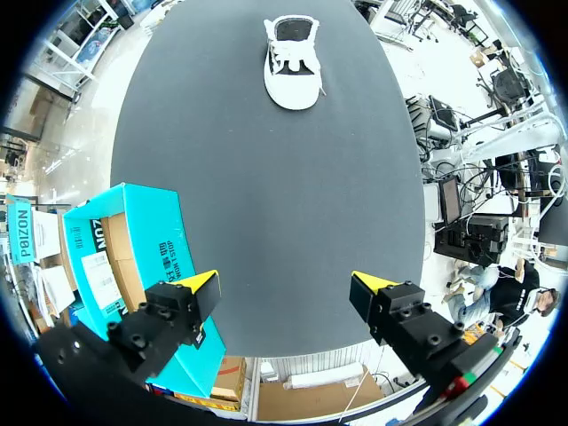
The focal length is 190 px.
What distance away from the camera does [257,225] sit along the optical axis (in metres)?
0.312

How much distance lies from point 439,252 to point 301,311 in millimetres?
1418

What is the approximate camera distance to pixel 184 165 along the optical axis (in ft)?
1.002

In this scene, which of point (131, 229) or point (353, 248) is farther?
point (353, 248)

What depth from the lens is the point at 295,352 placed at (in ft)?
1.049

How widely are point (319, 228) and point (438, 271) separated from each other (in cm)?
162.6

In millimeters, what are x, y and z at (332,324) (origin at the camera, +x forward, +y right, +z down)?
(321, 94, 234)

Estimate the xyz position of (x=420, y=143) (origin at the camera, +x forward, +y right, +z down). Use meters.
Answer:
(0.989, 0.922, -0.453)

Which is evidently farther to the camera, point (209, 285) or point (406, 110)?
point (406, 110)

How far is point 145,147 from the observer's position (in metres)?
0.301

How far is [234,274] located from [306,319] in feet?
0.536

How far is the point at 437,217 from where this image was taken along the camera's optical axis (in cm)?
82.3

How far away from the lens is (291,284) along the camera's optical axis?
0.316 meters

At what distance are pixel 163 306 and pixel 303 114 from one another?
341mm

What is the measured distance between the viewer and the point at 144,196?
0.203 meters

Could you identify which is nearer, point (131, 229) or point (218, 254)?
point (131, 229)

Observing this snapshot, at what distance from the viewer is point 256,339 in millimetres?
316
